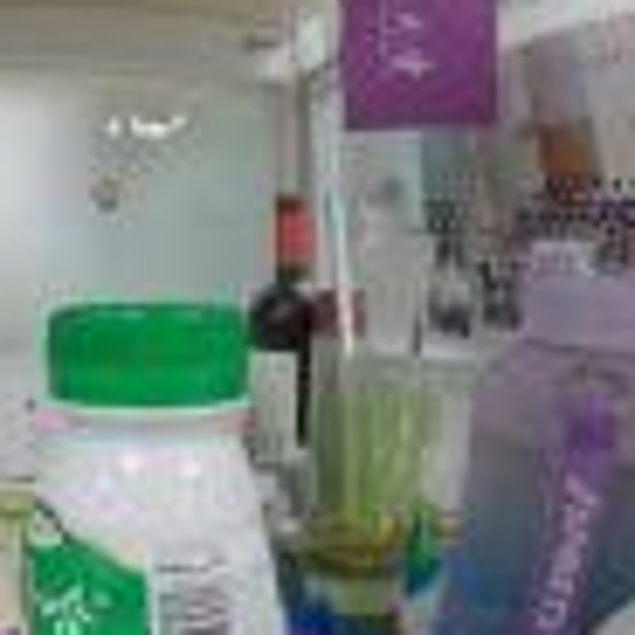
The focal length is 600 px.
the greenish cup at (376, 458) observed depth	41.5 centimeters.
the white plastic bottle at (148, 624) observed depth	8.4 centimeters.
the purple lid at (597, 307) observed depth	22.9 centimeters.
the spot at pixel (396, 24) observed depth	30.7 centimeters.
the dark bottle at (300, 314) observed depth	52.3 centimeters.
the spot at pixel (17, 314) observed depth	48.5 centimeters.
